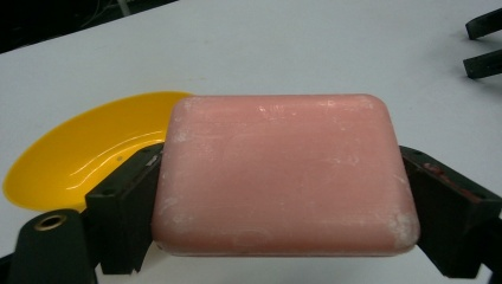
The pink soap bar length? Reply in plain English. -> It's 7cm long.
